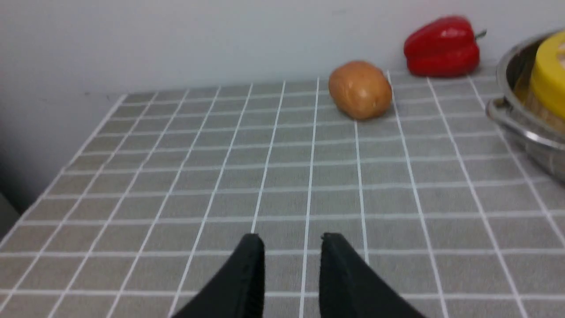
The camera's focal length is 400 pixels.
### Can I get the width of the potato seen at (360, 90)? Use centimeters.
6.2 centimeters

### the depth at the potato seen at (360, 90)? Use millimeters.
421 millimeters

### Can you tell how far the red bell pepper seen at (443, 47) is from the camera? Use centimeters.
47.4 centimeters

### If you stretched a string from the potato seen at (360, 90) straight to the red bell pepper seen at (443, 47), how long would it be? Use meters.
0.135 meters

